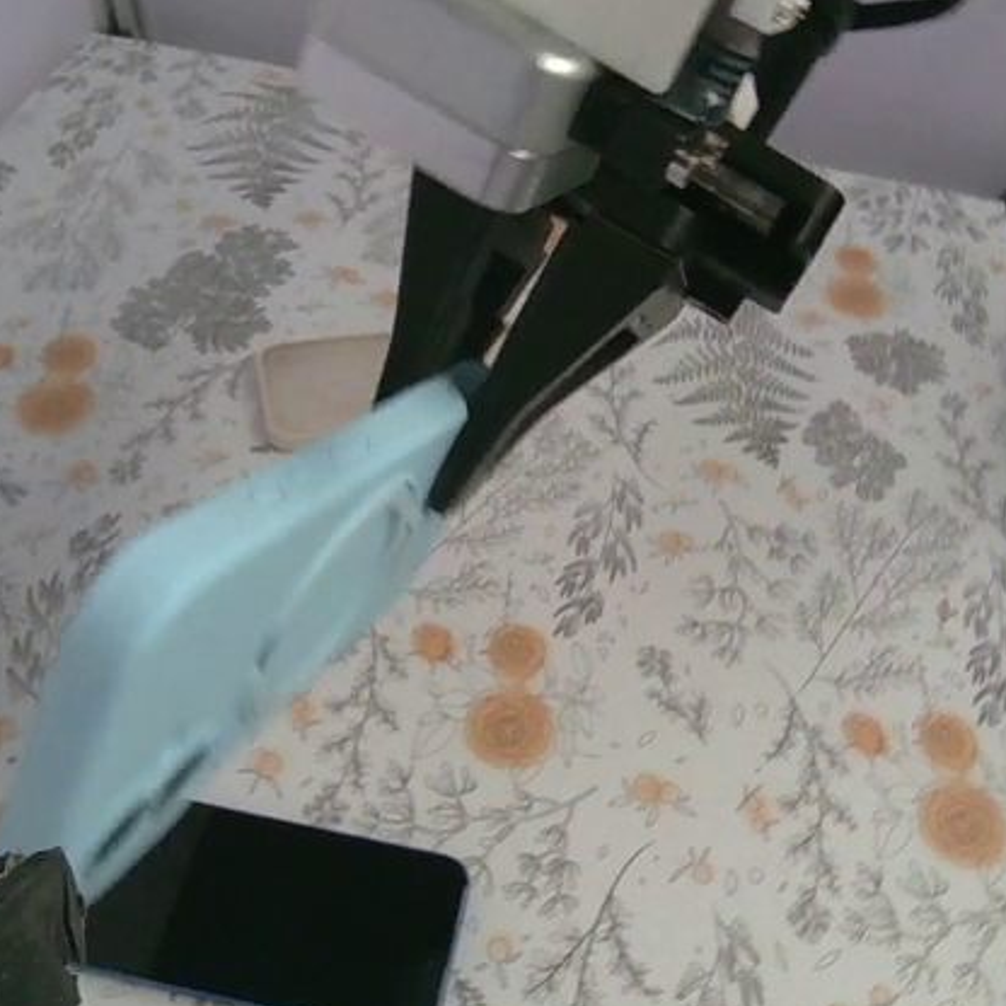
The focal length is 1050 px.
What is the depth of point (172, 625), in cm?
14.0
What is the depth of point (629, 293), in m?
0.21
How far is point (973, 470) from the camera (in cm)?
59.3
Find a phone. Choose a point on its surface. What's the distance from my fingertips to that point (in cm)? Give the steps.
Where the fingertips would meet: pixel (568, 912), depth ≈ 9.5 cm
Phone: pixel (269, 912), depth ≈ 39.9 cm
Forward = object depth − fingertip depth = 39.9 − 9.5 = 30.4 cm
Right of the fingertips ≈ -10.9 cm
Down from the fingertips ≈ 11.0 cm
Distance = √(forward² + right² + down²) = √(30.4² + (-10.9)² + 11.0²) = 34.1 cm
